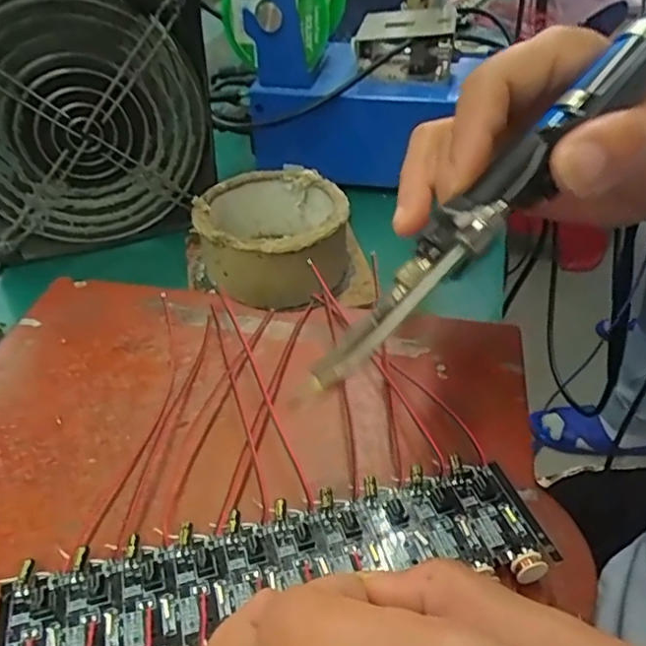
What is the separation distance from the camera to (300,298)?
334 millimetres

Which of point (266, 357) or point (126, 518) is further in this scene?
point (266, 357)

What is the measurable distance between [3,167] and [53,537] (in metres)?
0.23

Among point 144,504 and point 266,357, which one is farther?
point 266,357

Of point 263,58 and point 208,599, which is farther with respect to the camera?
point 263,58

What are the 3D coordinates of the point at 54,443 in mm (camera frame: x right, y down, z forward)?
(-101, 46, 219)

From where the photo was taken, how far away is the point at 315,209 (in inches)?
14.91

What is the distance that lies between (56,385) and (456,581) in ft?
0.59

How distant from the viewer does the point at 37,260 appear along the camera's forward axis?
0.38m

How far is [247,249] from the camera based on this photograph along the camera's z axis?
311 mm

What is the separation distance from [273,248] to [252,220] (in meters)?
0.08

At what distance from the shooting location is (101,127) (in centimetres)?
34.4

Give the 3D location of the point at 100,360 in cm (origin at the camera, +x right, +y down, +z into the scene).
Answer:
(-9.7, 1.7, 25.6)

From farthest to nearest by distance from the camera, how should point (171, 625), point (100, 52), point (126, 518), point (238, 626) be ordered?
point (100, 52)
point (126, 518)
point (171, 625)
point (238, 626)

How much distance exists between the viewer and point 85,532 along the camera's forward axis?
7.46 inches

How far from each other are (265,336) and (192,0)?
0.657 ft

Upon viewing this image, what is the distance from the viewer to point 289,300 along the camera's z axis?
0.33 meters

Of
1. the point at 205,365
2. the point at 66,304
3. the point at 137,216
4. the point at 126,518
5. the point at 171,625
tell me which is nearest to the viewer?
the point at 171,625

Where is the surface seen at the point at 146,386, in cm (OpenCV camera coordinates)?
(-7.3, 2.7, 24.2)

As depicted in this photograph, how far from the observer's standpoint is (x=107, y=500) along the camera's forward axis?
20.0cm

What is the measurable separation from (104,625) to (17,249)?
27.5cm

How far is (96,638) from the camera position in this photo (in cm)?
15.8

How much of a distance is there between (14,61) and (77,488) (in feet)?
0.73
